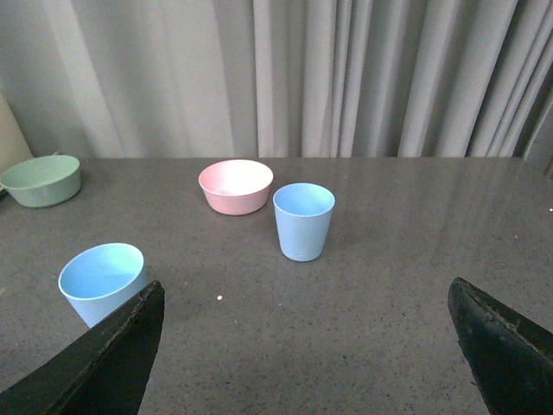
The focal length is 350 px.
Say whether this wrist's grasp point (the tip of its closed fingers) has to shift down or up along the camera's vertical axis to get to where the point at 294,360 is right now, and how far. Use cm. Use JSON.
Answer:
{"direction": "down", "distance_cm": 12.3}

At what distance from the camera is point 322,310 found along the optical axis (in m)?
0.39

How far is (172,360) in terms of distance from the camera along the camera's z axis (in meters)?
0.34

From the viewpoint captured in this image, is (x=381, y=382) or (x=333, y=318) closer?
(x=381, y=382)

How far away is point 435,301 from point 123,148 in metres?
0.65

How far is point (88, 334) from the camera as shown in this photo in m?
0.07

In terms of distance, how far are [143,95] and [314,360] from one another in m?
0.60

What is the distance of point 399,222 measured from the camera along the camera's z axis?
21.08 inches

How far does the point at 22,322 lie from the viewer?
376 millimetres

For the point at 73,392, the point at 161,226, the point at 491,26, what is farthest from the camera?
the point at 491,26

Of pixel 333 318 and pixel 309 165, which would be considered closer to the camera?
pixel 333 318

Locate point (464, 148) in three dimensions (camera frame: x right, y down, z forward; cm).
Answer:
(40.1, -13.5, 73.0)

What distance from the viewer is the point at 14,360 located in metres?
0.34

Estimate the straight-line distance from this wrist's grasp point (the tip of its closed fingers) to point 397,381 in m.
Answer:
0.28

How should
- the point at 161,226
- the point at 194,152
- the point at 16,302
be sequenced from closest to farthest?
the point at 16,302 → the point at 161,226 → the point at 194,152

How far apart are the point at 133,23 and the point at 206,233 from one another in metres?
0.41

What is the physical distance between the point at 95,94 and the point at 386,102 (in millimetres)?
570

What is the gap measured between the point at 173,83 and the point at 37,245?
374 millimetres

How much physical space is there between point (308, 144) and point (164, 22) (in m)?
0.35

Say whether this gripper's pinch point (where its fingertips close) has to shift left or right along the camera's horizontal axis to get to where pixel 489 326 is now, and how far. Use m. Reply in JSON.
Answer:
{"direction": "right", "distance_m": 0.044}

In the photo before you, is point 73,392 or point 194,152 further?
point 194,152

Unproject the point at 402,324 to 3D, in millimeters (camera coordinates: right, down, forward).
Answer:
(136, 123, 372)

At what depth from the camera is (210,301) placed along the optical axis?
400mm

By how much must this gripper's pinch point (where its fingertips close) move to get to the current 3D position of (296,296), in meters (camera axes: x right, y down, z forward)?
(0.016, 0.078, 0.307)

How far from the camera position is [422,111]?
680 millimetres

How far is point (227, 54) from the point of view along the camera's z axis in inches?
24.46

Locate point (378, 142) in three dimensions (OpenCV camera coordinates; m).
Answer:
(0.219, -0.149, 0.737)
